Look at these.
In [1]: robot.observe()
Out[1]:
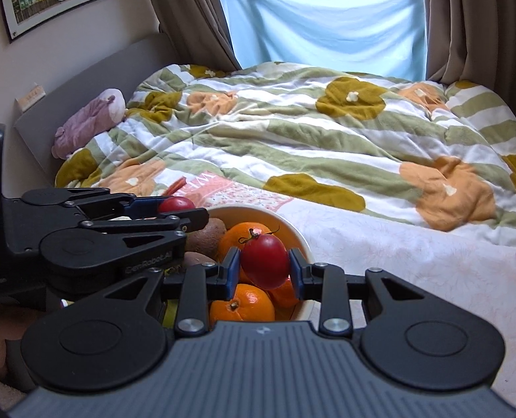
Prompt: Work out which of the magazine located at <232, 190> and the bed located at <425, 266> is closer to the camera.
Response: The bed is nearer the lens.

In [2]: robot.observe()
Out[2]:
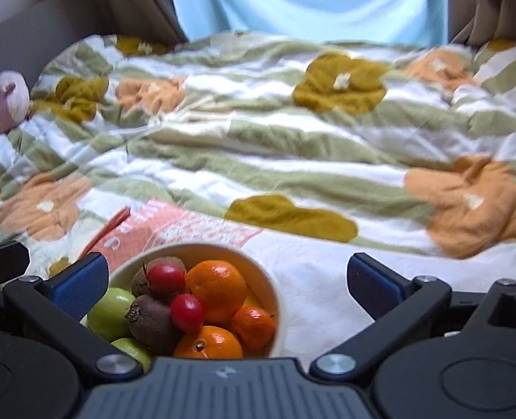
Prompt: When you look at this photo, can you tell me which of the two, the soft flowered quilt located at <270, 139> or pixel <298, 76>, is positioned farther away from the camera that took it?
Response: It's pixel <298, 76>.

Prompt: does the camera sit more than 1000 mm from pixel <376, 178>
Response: no

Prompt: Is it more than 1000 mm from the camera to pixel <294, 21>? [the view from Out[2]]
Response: yes

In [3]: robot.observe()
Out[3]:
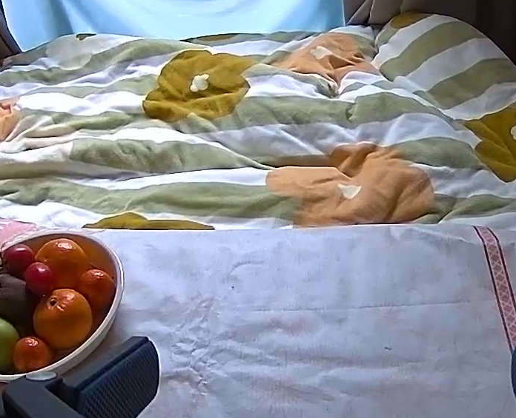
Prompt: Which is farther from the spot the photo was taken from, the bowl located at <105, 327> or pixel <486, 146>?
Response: Pixel <486, 146> is the more distant one.

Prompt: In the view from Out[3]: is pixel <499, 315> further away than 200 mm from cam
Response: yes

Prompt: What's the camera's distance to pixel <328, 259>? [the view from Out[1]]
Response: It's 262 mm away.

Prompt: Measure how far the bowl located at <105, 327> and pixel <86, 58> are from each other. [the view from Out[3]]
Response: They're about 1132 mm apart.

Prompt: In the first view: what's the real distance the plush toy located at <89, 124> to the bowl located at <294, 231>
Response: Around 1018 mm, point to point.

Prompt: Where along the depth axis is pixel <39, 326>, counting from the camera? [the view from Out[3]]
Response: It's roughly 480 mm from the lens.

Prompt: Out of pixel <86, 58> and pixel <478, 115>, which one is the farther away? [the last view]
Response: That's pixel <86, 58>.

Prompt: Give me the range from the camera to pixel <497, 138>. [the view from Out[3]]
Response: Roughly 1000 mm from the viewpoint.

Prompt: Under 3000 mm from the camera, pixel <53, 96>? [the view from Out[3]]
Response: yes

